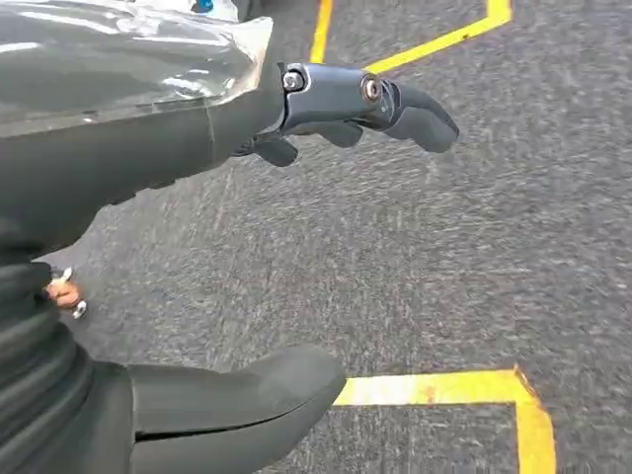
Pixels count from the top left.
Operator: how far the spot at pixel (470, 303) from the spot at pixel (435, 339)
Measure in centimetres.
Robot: 6.9 centimetres
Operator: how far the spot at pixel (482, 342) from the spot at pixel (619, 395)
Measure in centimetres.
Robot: 16.2 centimetres
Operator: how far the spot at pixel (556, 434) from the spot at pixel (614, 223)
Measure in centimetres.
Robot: 27.9 centimetres
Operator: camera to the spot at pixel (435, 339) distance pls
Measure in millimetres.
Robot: 570 millimetres
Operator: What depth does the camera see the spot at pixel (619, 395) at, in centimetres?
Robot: 44.4 centimetres
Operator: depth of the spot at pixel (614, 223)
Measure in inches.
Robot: 20.5 inches
